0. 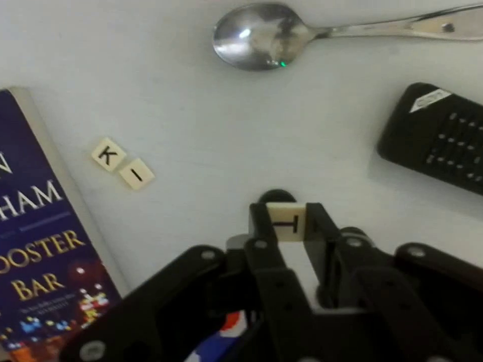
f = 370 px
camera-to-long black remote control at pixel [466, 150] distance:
25.5 centimeters
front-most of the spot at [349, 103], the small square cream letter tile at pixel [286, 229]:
the small square cream letter tile at pixel [286, 229]
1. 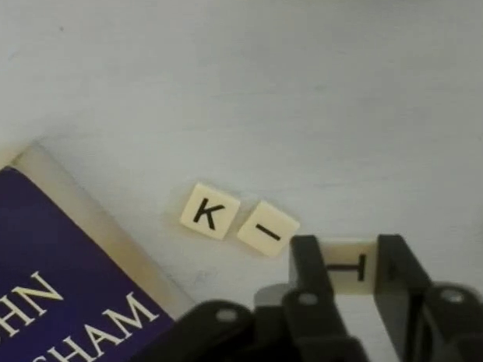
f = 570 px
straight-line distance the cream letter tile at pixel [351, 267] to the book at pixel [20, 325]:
12.3 centimeters
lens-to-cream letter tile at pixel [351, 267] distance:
16.4 centimeters
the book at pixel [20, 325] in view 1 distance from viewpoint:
20.6 centimeters
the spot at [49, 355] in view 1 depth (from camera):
21.2 centimeters
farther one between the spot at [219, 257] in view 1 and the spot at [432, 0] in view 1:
the spot at [219, 257] in view 1
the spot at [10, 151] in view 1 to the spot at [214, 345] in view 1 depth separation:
10.3 centimeters
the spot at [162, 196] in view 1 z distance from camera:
21.7 centimeters
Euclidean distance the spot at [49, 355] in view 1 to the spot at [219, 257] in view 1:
7.4 centimeters
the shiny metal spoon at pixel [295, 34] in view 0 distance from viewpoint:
23.3 centimeters
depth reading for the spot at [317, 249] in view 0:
15.3 centimeters
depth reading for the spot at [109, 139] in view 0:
25.6 centimeters
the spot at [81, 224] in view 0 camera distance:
24.4 centimeters
